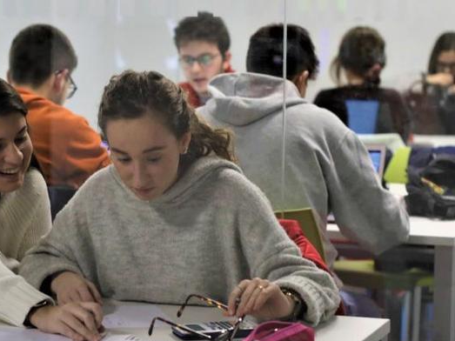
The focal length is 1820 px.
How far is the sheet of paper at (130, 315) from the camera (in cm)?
450.9
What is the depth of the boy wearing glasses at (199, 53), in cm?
455.5
